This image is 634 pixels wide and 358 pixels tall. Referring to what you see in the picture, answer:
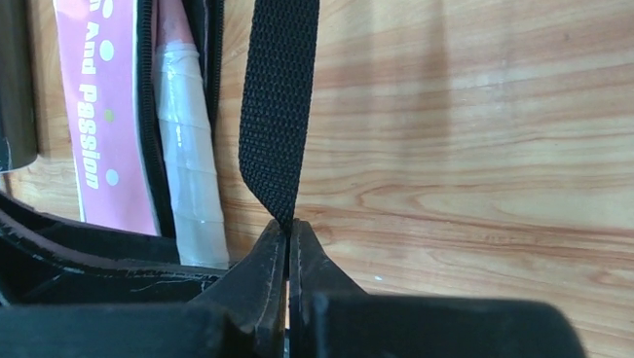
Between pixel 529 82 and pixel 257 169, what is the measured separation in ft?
0.284

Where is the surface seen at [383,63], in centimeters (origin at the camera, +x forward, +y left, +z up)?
(15.7, -2.4, 4.3)

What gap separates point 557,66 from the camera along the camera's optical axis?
0.125 m

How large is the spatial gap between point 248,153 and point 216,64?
4.02 inches

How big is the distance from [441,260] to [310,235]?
0.199ft

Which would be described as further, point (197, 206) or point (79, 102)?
point (79, 102)

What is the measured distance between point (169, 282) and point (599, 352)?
15.4cm

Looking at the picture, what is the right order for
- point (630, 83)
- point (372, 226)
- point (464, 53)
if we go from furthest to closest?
point (372, 226)
point (464, 53)
point (630, 83)

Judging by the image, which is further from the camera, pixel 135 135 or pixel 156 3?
pixel 135 135

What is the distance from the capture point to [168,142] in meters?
0.211

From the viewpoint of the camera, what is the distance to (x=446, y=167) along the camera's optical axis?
5.95 inches

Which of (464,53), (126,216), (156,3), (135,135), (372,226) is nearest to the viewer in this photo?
(464,53)

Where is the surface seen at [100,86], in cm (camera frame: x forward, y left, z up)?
(23.5, 12.6, 5.4)

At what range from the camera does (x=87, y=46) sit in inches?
9.40

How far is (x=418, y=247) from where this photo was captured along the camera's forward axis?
0.164 meters

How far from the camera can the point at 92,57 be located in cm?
23.6

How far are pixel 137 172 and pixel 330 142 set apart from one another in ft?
0.399

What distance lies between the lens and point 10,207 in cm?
17.6

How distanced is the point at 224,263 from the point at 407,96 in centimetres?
13.0

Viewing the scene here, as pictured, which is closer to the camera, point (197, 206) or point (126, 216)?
point (197, 206)

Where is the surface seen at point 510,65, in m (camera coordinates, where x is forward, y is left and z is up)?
(0.132, -0.060, 0.035)

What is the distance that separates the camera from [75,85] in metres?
0.251

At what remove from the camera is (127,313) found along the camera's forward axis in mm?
33
